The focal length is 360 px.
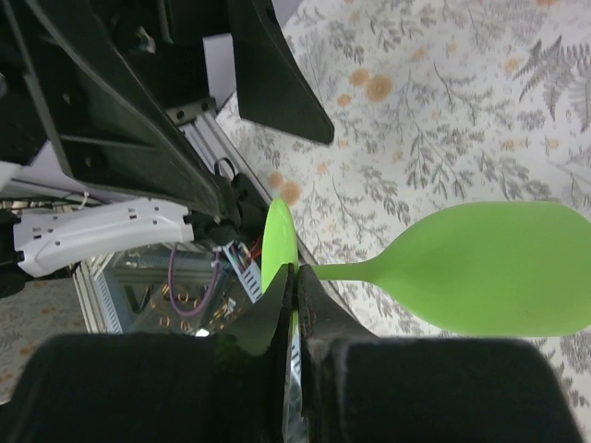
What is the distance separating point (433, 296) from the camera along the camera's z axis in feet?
0.593

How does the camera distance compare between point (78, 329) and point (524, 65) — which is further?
point (78, 329)

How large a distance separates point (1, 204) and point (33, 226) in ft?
1.061

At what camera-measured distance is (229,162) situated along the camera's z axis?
648 mm

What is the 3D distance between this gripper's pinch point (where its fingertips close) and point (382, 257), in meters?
0.062

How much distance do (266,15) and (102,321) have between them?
2.738 feet

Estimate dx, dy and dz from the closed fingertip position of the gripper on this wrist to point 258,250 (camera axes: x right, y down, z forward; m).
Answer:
(-0.064, 0.021, 0.429)

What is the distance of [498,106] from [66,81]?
434mm

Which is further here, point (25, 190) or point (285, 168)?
point (25, 190)

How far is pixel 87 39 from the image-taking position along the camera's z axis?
133mm

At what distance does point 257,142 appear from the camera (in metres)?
0.631

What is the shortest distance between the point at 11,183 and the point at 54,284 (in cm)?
187.6

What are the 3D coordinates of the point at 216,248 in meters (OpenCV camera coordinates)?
(-0.147, 0.041, 0.648)

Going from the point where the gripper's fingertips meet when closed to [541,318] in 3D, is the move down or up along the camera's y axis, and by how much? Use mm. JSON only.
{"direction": "down", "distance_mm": 28}

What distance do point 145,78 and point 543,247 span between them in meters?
0.221

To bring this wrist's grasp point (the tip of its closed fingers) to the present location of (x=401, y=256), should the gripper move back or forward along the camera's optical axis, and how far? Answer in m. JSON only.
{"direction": "forward", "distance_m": 0.038}

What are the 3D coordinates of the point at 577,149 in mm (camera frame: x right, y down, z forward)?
(289, -80, 370)

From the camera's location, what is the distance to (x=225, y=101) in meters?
0.735

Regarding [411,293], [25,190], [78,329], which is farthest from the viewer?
[78,329]

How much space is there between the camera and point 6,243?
1.308 ft

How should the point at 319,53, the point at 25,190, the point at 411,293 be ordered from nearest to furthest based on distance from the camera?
1. the point at 411,293
2. the point at 319,53
3. the point at 25,190

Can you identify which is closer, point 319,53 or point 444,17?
point 444,17

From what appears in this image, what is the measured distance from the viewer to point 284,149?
0.593 meters

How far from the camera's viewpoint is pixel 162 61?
196mm

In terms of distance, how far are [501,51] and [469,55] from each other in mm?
36

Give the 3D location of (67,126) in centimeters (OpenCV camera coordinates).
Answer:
(-10.1, -4.3, 15.6)

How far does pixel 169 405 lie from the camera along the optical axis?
0.031m
